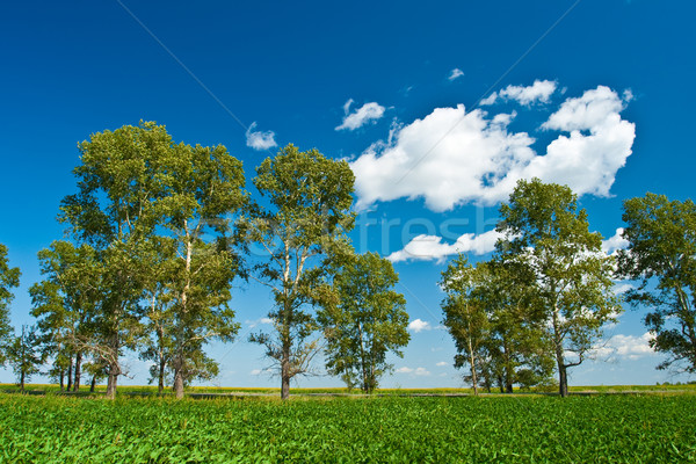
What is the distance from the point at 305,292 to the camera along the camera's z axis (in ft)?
91.8

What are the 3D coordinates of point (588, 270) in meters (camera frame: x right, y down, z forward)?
(18.78, 3.03, 30.20)

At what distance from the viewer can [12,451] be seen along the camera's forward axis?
8281mm

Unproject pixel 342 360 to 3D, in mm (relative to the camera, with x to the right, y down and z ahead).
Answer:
(-579, 14227, 42969)

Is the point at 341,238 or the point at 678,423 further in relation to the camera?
the point at 341,238

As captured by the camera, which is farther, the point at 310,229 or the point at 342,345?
the point at 342,345

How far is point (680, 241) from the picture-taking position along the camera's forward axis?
30922mm

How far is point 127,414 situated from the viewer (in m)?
14.1

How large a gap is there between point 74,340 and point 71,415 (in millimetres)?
16255

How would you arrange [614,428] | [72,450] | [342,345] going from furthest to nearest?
[342,345] → [614,428] → [72,450]

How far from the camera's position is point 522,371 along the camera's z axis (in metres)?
41.5

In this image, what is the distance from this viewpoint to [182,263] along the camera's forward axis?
28281 millimetres

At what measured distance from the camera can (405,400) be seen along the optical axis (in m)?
22.1

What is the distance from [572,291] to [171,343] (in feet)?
108

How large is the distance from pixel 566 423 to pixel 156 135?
32855 millimetres

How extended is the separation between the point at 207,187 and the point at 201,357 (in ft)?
48.6

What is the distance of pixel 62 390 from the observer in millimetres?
45719

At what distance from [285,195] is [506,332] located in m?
28.9

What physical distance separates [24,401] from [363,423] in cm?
1618

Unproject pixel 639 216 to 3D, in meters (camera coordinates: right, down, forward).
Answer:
(24.92, -1.34, 33.06)

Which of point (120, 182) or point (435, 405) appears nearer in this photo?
point (435, 405)

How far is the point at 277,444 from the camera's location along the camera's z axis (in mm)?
9336

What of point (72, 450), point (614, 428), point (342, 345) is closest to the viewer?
point (72, 450)
